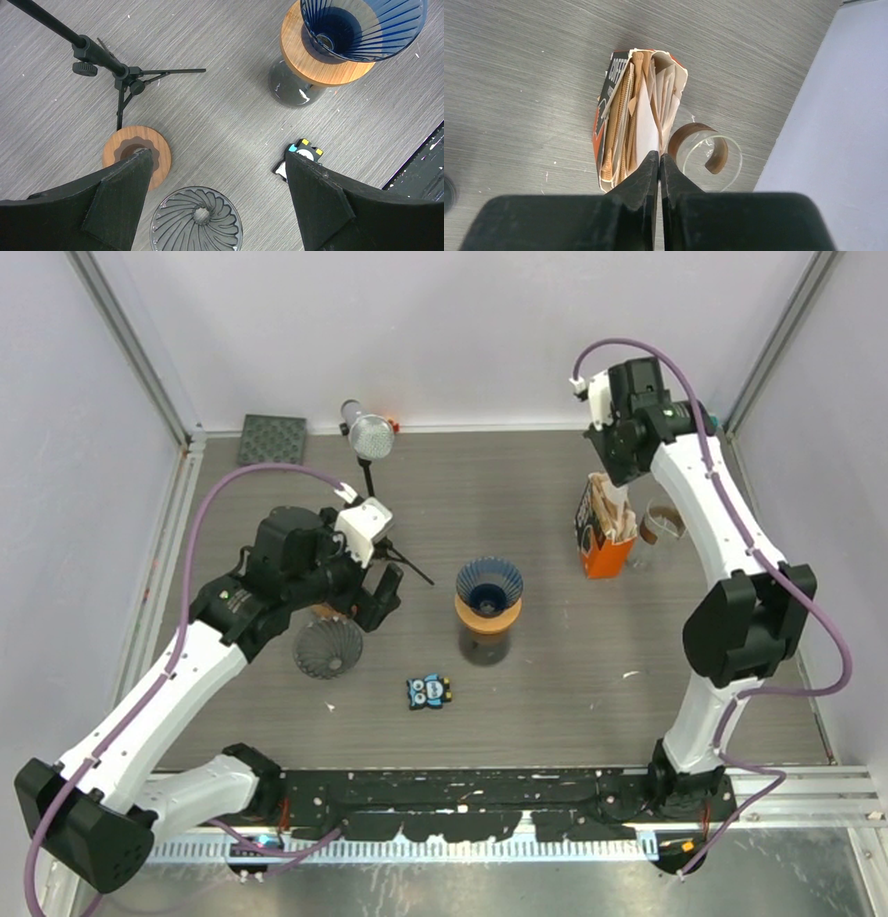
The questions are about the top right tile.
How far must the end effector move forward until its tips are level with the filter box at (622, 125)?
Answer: About 5.1 centimeters along the axis.
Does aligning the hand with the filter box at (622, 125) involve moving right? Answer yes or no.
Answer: No.
